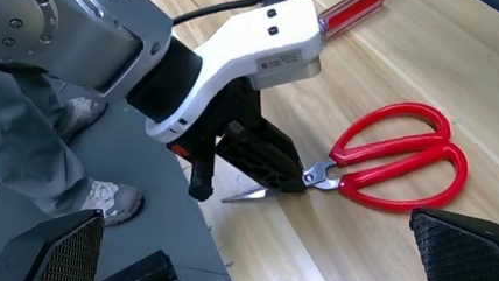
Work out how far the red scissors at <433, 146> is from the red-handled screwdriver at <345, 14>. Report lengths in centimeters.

16.6 cm

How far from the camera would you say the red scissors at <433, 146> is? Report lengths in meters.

0.331 m

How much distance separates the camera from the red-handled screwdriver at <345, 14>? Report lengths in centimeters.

42.7 cm

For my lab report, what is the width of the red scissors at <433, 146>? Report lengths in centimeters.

9.1 cm

